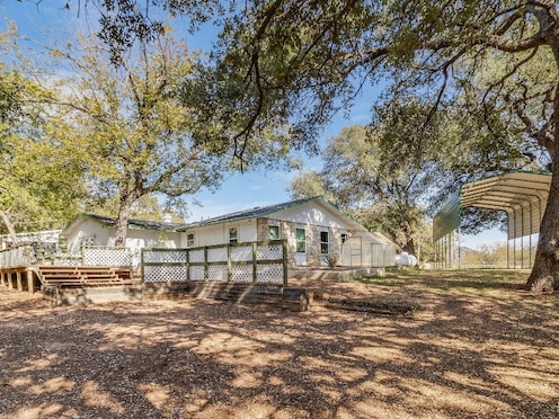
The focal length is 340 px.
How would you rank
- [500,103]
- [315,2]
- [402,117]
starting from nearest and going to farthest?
[315,2]
[402,117]
[500,103]

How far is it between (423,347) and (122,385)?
11.5 feet

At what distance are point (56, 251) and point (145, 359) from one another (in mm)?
11847

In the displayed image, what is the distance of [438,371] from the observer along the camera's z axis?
3.44 m

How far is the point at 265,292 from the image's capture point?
8.16 metres

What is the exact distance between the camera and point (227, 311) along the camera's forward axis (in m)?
7.54

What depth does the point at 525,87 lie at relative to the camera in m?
11.2

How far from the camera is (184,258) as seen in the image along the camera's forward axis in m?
11.1

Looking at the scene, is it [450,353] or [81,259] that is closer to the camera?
[450,353]

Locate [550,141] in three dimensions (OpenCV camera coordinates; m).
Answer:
(9.34, -2.34, 11.43)

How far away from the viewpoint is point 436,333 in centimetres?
480

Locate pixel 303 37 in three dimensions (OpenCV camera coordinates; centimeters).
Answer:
(47, -327, 653)

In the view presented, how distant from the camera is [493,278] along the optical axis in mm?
10665

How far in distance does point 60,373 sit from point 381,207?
25031 mm

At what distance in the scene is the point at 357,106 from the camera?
27.8ft

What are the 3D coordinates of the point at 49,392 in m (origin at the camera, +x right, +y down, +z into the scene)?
(-2.20, 1.76, 3.30)

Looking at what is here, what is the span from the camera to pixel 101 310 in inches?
325

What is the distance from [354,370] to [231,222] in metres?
14.9

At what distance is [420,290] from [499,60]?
9.21 meters

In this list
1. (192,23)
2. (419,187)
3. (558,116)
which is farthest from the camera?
(419,187)

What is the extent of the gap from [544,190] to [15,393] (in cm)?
1801

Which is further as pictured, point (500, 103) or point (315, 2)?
point (500, 103)

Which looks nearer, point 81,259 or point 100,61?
point 81,259
